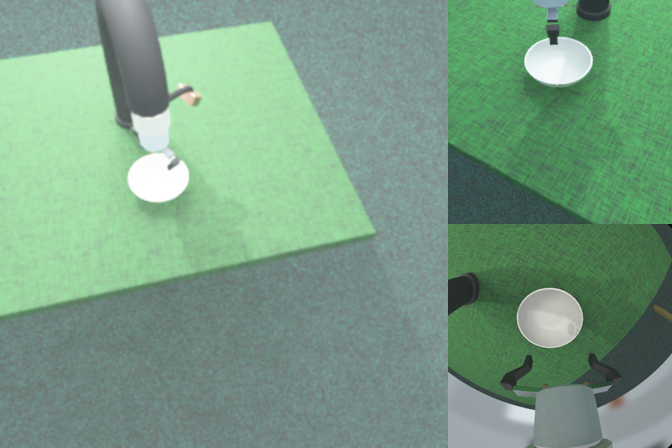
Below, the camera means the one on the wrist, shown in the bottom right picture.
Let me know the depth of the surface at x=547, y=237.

~12.9 cm

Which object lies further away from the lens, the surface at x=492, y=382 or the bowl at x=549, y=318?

the surface at x=492, y=382

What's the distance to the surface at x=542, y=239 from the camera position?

~13.1 cm

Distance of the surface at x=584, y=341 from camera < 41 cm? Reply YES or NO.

YES

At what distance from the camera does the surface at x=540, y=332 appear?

~24.1 cm

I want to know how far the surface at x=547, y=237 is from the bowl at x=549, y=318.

~18.8 cm

